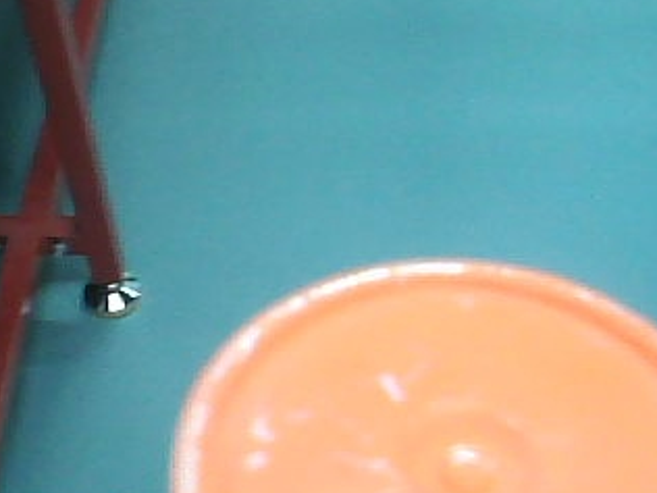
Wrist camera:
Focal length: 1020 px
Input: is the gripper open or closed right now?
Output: can't tell, no gripper in view
Input: What's the camera depth reading for the point at (x=610, y=250), in m? Answer in JSON.
Output: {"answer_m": 1.52}
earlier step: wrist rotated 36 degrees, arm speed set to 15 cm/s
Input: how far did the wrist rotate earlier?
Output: the wrist rotated 36 degrees.
Input: Now determine: the point at (x=167, y=342) or the point at (x=518, y=290), which is farther from the camera? Answer in JSON.
Output: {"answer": "point at (x=167, y=342)"}
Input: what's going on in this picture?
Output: a shiny round orange object sits at the bottom of the view on a blue-green surface, with dark red crossed bars and a small shiny metallic piece on the left.
Input: Does the point at (x=269, y=188) lie beyond 0.7 metres of the camera? Answer in JSON.
Output: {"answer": true}
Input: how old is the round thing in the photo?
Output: can't tell from a photo
Input: What is the distance between the camera and the orange cylinder located at (x=466, y=485), in m? Answer in JSON.
Output: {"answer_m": 0.10}
